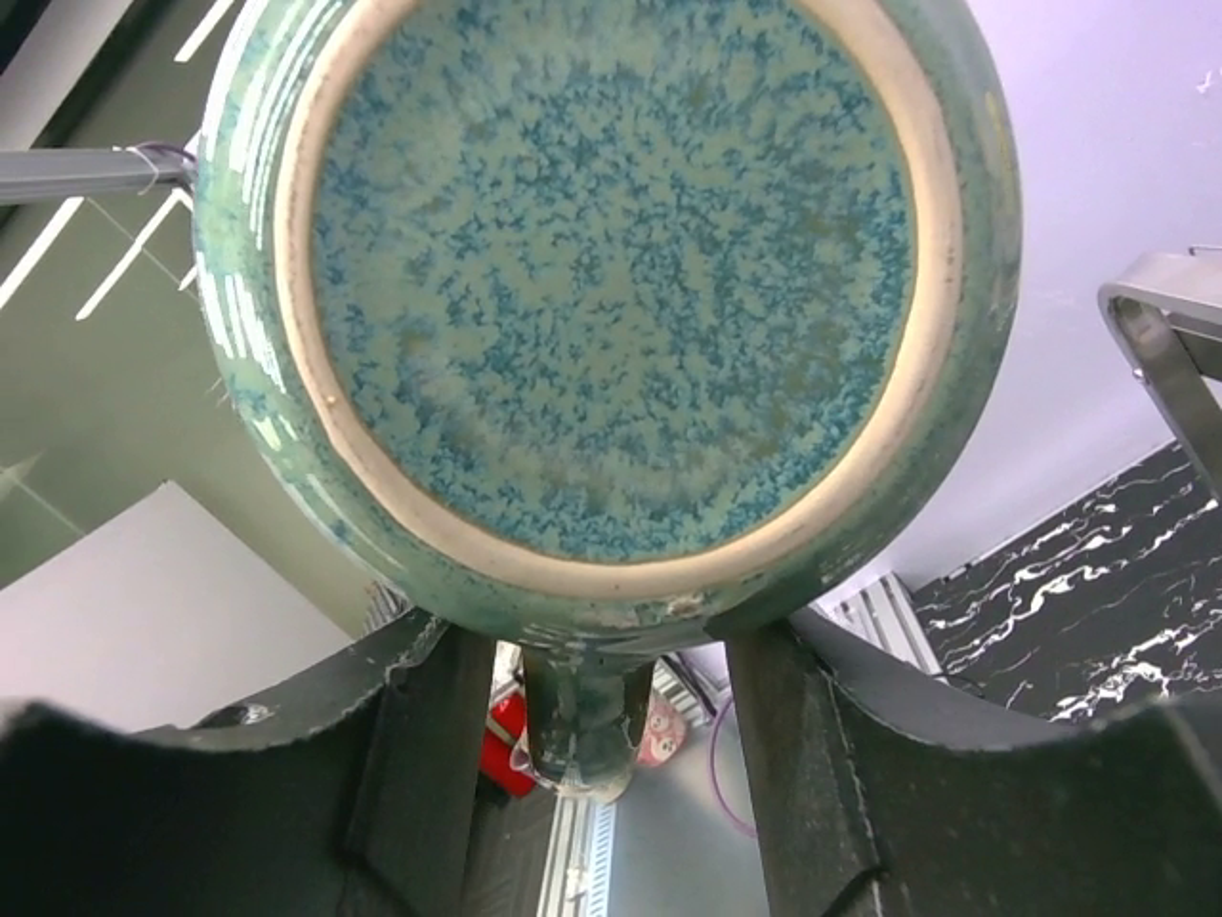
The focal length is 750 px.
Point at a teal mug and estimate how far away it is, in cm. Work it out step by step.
Pixel: (608, 306)
Endpoints: (233, 396), (986, 396)
Apparent size = 986 - 233 = 753 px
Real size: about 8.6 cm
Distance from the camera = focal length * real size / apparent size = 750 * 8.6 / 753 = 8.6 cm
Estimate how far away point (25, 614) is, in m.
2.073
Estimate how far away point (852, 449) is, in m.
0.085
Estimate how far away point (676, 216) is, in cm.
7.9
